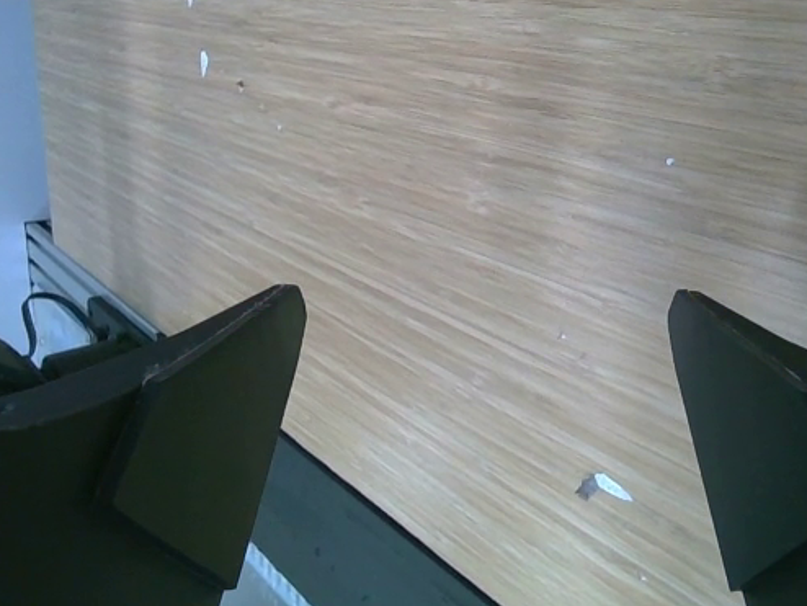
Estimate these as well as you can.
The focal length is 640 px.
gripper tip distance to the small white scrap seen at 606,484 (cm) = 13.9
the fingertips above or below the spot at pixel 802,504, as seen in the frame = above
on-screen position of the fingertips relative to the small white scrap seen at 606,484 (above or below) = above
